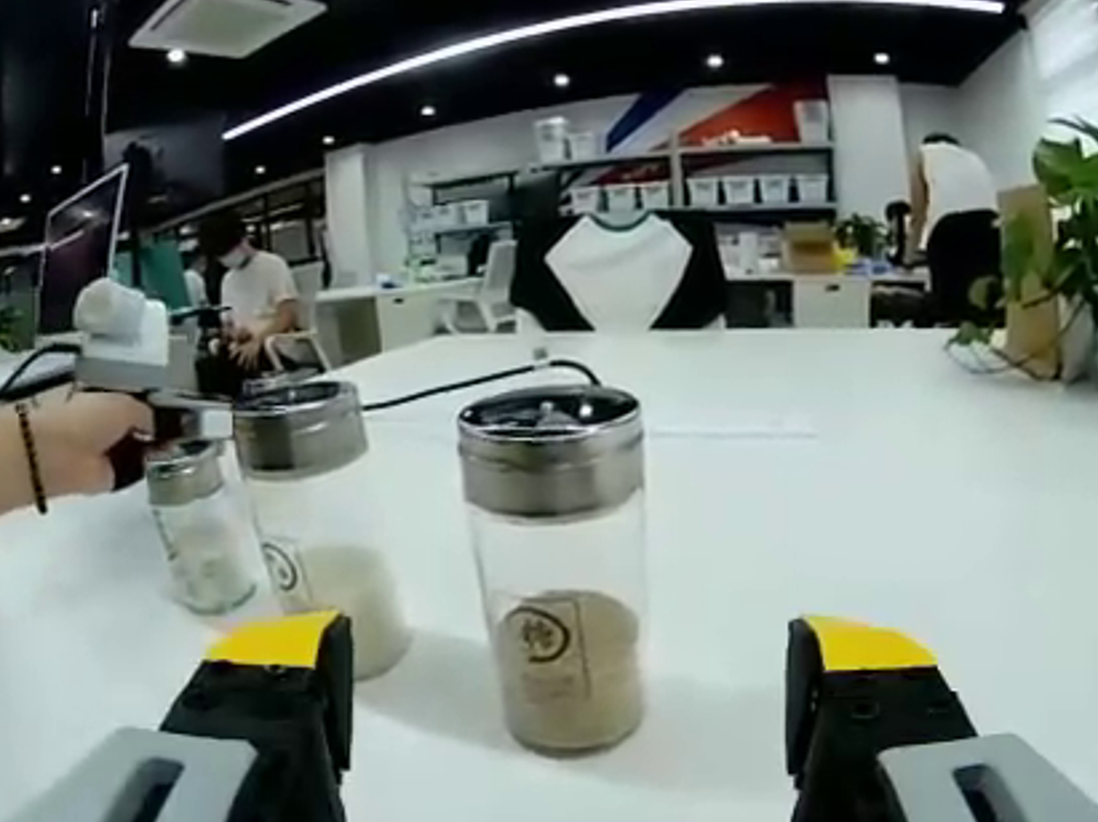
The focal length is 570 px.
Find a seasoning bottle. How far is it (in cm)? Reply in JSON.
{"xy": [557, 567], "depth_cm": 14.9}
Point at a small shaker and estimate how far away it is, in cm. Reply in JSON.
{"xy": [204, 524], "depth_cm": 23.6}
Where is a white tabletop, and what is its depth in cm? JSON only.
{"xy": [1003, 532], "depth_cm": 25.2}
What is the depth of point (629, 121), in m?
5.040
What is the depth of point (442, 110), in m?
5.407
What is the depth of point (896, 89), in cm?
402.2
